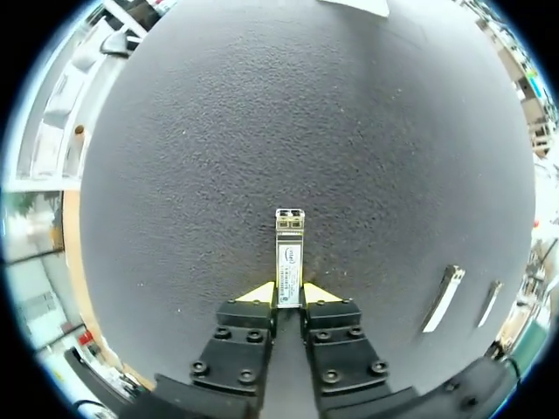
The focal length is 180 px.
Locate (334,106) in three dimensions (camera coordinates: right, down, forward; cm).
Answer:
(2.7, -6.4, 9.3)

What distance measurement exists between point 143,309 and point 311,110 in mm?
202

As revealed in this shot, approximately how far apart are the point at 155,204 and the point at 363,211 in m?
0.132

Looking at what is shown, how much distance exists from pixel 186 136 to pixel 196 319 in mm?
126

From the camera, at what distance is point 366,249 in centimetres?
9.5

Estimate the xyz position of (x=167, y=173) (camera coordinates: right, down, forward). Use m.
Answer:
(-0.080, -0.027, 0.101)

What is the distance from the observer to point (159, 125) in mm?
100

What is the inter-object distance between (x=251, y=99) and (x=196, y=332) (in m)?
0.166

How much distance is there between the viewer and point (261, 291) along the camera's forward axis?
8.8 centimetres

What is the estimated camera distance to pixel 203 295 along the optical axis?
0.103m

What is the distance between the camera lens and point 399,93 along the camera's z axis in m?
0.090

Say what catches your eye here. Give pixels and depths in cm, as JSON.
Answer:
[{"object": "slim silver optical module", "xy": [289, 254], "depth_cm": 9.6}]

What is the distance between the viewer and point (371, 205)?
0.310ft

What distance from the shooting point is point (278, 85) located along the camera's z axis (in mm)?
95

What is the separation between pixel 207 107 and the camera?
3.84 inches
